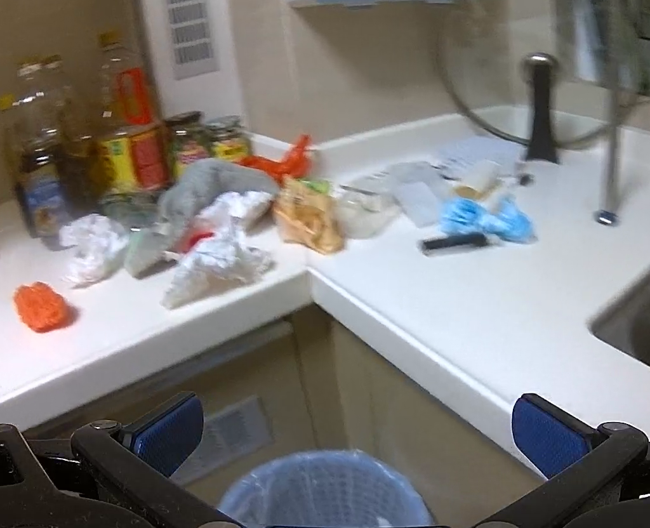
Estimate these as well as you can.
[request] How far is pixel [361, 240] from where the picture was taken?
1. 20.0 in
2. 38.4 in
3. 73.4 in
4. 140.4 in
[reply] 1. 20.0 in
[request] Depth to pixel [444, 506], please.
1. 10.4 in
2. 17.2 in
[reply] 2. 17.2 in
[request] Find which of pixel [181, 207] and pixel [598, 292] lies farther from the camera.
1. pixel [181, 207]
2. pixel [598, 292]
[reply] 1. pixel [181, 207]
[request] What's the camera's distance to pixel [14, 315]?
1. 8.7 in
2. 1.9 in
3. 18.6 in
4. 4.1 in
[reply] 3. 18.6 in
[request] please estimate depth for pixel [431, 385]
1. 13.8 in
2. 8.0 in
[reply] 1. 13.8 in
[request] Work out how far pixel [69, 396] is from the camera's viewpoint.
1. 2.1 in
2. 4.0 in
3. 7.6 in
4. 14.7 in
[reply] 4. 14.7 in
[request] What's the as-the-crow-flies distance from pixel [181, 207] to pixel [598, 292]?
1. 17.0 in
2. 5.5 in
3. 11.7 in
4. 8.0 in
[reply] 1. 17.0 in
